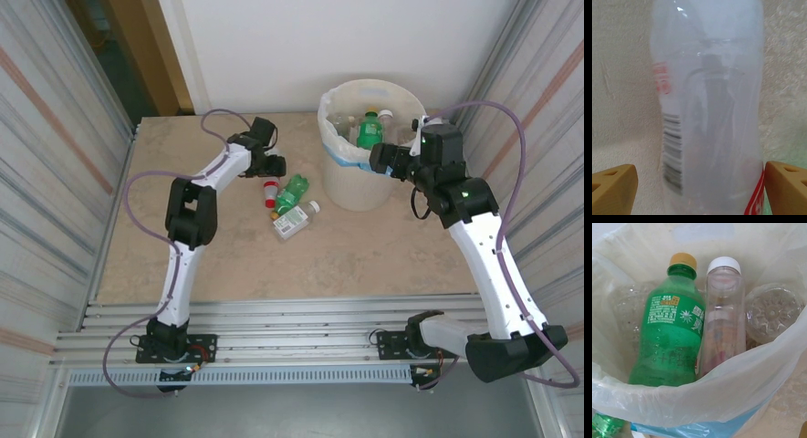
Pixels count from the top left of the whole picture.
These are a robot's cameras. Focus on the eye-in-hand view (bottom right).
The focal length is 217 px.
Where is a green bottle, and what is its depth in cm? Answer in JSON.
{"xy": [666, 332], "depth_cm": 18.8}
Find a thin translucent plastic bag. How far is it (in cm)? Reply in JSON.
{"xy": [695, 398], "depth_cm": 14.1}
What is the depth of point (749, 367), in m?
0.139
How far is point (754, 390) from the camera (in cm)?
15.3
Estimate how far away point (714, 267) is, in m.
0.236
